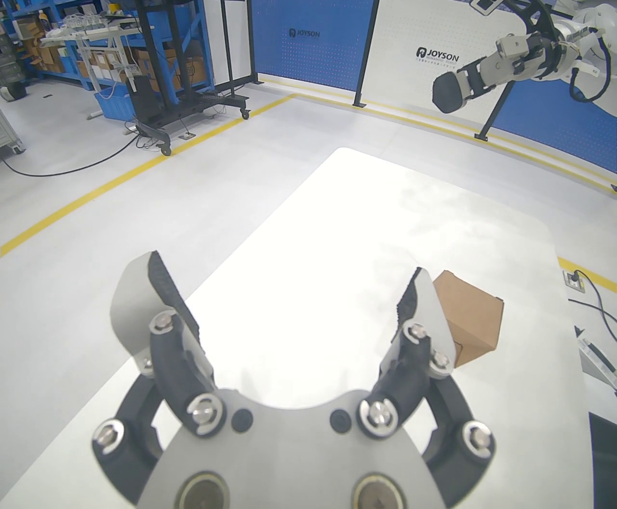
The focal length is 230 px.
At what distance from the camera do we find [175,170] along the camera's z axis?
166.6cm

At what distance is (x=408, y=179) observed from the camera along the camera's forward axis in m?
0.614

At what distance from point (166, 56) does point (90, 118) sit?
1.119m

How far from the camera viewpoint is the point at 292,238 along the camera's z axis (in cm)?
43.8

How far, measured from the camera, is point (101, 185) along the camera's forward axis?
1.536 meters

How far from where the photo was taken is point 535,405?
28.1cm

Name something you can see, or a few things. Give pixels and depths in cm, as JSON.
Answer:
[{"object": "carton", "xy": [470, 318], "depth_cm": 26.7}]

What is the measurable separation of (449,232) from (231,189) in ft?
4.488

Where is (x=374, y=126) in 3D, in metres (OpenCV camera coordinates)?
(0.840, -1.394, 2.389)

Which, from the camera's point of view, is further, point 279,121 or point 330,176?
point 279,121

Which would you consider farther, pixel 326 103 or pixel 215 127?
pixel 326 103

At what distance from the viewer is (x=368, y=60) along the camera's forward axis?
2415 mm

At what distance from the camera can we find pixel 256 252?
0.409 m

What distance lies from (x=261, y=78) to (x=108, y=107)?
6.616ft

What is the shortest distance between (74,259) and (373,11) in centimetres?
323.9

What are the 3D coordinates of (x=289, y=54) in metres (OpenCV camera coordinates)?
(-0.060, -2.543, 2.753)

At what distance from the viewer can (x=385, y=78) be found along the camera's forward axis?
2.461 metres

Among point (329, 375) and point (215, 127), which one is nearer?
point (329, 375)
